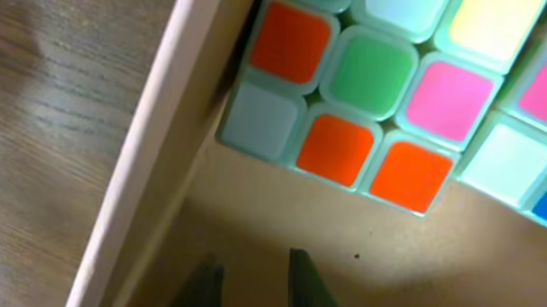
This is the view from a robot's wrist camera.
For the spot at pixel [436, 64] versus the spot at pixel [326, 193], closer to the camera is the spot at pixel [436, 64].
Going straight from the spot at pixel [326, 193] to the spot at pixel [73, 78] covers 11.5 cm.
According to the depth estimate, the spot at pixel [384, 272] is 16.4 cm from the camera.
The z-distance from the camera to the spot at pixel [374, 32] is 8.1 cm.
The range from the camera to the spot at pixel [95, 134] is 15.0 cm.
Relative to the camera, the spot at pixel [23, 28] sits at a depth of 13.7 cm.
